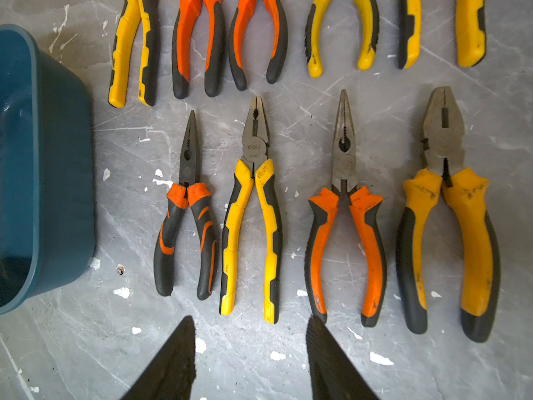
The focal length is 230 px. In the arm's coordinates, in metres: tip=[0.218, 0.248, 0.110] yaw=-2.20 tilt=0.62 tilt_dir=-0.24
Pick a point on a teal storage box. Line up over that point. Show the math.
Teal storage box: pixel (5, 201)
Spot straight below the gripper: (277, 279)
Error right in the image ~ -0.337 m
Error up in the image ~ 0.065 m
Image right, in the arm's axes = (cos(yaw), sin(yaw)) = (cos(-2.20), sin(-2.20)) = (-0.589, -0.808)
Image up, in the arm's axes = (-sin(yaw), cos(yaw)) = (0.808, -0.589)
Move = error right * image right + error up * image up = -0.337 * (-0.589, -0.808) + 0.065 * (0.808, -0.589) = (0.251, 0.234) m
Goal = tip + move = (0.218, 0.248) + (0.251, 0.234) = (0.469, 0.482) m
Length of the move = sqrt(0.251**2 + 0.234**2) = 0.343 m
Lined up before moving (within 0.02 m)? 0.343 >= 0.02, so no
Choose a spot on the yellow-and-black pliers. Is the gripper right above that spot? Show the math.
Yellow-and-black pliers: pixel (135, 14)
Spot straight below the gripper: (277, 279)
Error right in the image ~ -0.151 m
Error up in the image ~ 0.250 m
Image right, in the arm's axes = (cos(yaw), sin(yaw)) = (cos(-2.20), sin(-2.20)) = (-0.589, -0.808)
Image up, in the arm's axes = (-sin(yaw), cos(yaw)) = (0.808, -0.589)
Move = error right * image right + error up * image up = -0.151 * (-0.589, -0.808) + 0.250 * (0.808, -0.589) = (0.291, -0.025) m
Goal = tip + move = (0.218, 0.248) + (0.291, -0.025) = (0.509, 0.223) m
Length of the move = sqrt(0.291**2 + (-0.025)**2) = 0.292 m
Lined up (within 0.02 m)? 0.292 >= 0.02, so no
